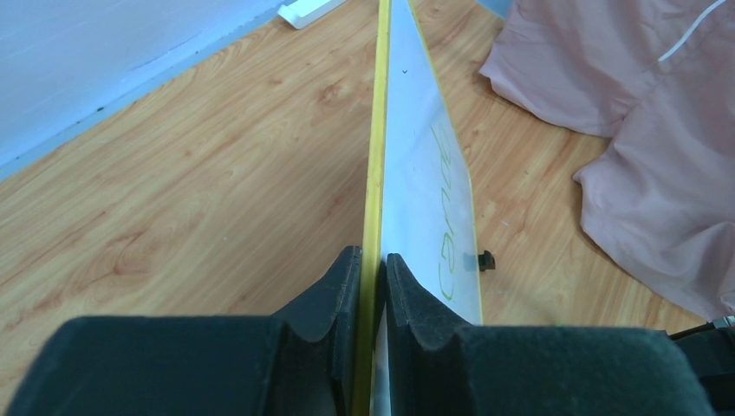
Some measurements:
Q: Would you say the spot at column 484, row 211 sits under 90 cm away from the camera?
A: yes
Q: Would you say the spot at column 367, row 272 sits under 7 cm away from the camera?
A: no
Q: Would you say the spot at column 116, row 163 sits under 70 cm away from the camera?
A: yes
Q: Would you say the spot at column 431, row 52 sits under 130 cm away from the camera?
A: yes
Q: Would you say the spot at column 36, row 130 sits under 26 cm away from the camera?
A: no
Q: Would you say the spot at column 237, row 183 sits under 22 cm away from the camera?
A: no
